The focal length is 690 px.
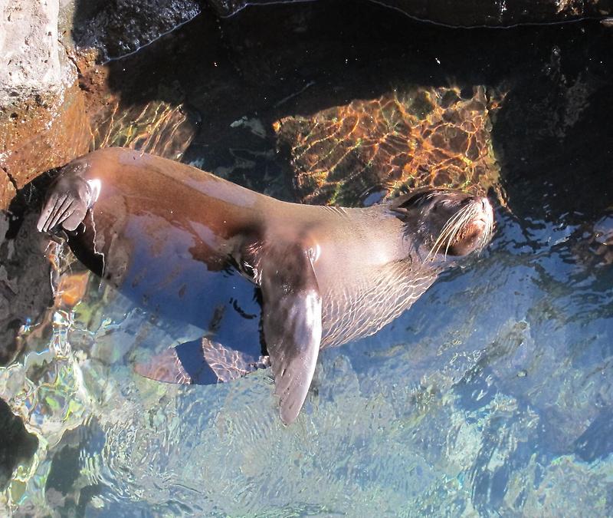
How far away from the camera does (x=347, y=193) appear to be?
5.09 meters

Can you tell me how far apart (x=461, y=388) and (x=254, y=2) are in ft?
10.7

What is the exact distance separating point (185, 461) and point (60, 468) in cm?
89

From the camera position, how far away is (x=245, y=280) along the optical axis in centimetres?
404

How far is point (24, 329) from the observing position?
4656 millimetres

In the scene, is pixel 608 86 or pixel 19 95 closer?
pixel 19 95

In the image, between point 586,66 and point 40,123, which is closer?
point 40,123

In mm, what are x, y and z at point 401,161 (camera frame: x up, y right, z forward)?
(719, 704, 5094)

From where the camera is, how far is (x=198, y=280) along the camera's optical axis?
407cm

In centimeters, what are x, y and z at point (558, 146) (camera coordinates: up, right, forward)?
(86, 192, 526)

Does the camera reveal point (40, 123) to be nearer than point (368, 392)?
Yes

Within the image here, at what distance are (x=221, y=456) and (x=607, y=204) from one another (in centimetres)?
345

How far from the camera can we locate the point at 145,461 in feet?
16.3

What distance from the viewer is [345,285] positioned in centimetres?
425

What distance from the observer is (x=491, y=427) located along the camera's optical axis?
5301mm

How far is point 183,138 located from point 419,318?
2207mm

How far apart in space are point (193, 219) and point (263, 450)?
197cm

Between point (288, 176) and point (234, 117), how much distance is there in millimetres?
595

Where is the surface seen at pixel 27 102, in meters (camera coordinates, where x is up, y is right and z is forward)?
(0.91, -1.61, 3.99)

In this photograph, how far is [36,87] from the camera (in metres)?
3.95

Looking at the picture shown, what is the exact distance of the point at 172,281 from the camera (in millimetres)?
4105
